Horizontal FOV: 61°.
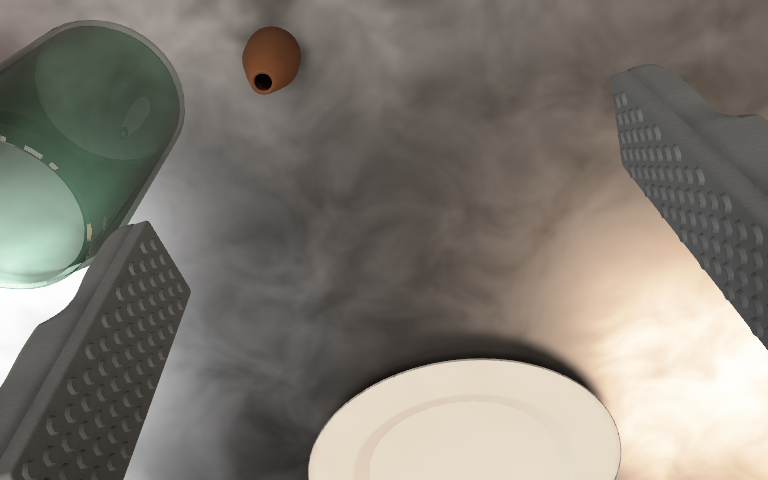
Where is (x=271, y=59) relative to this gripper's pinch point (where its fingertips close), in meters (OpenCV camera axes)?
(-0.052, -0.073, 0.154)

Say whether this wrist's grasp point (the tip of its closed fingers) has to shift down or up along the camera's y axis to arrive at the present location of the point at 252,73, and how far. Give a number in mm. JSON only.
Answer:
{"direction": "up", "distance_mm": 65}

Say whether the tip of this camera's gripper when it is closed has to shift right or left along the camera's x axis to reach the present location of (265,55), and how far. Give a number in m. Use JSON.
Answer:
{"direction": "left", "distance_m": 0.055}

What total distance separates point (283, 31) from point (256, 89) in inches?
1.75

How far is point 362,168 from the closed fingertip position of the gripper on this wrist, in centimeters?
22.6

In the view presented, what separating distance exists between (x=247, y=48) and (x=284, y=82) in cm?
2.6

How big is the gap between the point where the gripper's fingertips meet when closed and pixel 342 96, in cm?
21.3

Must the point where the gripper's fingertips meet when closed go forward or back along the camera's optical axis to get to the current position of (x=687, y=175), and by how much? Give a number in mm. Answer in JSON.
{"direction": "back", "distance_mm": 43}

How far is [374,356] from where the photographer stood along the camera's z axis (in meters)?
0.447

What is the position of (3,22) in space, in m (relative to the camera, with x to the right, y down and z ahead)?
(-0.188, -0.108, 0.321)

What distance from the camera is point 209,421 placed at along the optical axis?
0.475m

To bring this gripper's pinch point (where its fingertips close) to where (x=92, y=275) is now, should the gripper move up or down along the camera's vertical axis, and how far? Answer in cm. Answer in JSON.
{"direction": "down", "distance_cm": 1.8}

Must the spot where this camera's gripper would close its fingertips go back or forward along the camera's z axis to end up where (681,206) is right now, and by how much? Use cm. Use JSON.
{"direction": "back", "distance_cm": 3.4}

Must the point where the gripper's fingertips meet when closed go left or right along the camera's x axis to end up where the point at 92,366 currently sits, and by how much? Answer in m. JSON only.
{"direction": "left", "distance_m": 0.051}

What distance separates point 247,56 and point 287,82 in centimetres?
2.2

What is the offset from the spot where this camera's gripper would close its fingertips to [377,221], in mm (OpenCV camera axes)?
(-4, -1, 243)

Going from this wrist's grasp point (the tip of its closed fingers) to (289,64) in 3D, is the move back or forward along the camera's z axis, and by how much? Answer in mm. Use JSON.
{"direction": "forward", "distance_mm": 164}

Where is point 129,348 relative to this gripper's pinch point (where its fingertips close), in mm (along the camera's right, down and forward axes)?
(-49, 31, -21)

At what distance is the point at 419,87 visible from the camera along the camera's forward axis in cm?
34.5

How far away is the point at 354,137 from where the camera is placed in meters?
0.359
